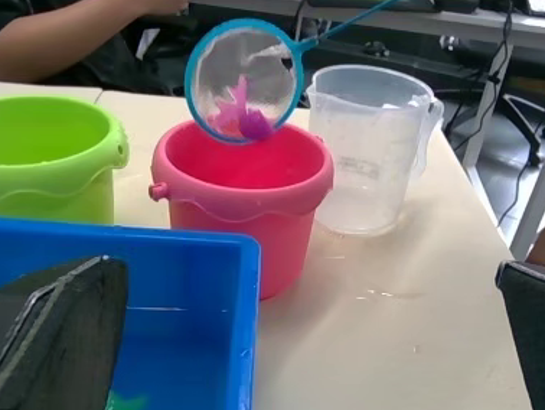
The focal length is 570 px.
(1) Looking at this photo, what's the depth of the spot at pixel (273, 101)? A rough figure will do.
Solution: 0.37 metres.
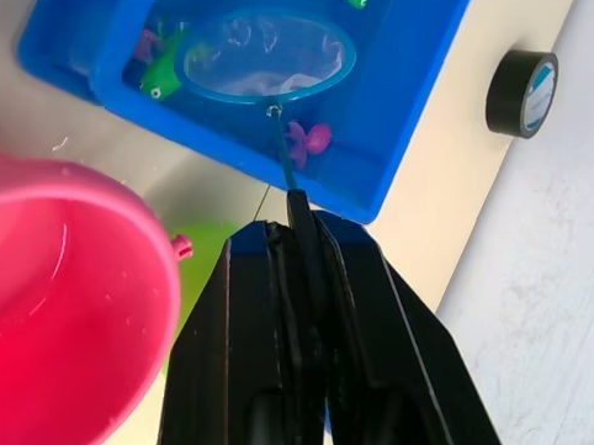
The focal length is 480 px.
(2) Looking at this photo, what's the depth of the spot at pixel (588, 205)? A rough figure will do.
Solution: 0.60 metres.
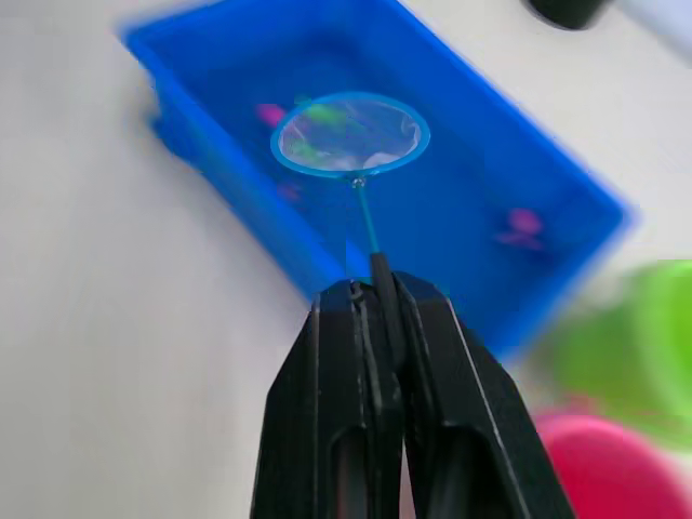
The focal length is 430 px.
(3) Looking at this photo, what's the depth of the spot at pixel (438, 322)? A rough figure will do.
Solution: 0.07 metres.
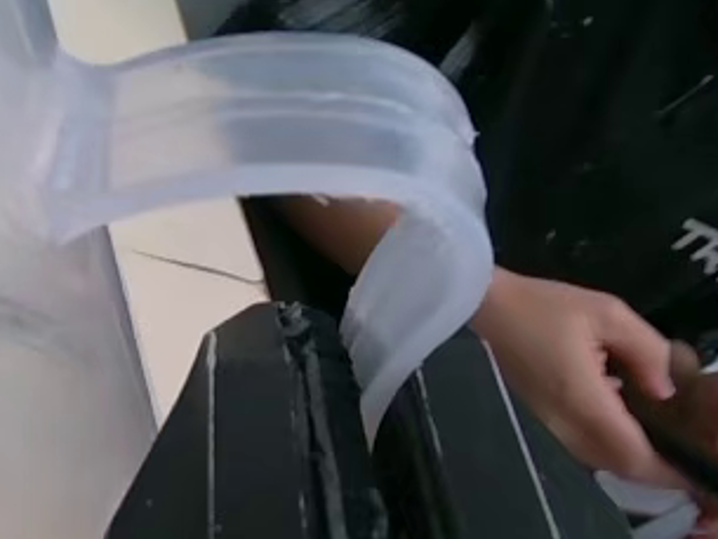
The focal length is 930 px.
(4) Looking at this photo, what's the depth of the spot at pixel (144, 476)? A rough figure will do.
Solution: 0.06 metres.
